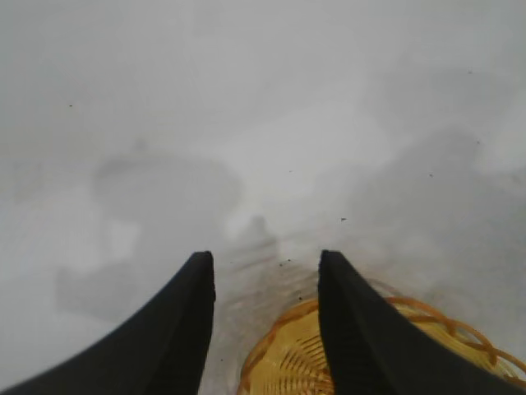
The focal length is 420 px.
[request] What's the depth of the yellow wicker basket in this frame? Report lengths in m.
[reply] From the viewpoint of this photo, the yellow wicker basket is 0.237 m away.
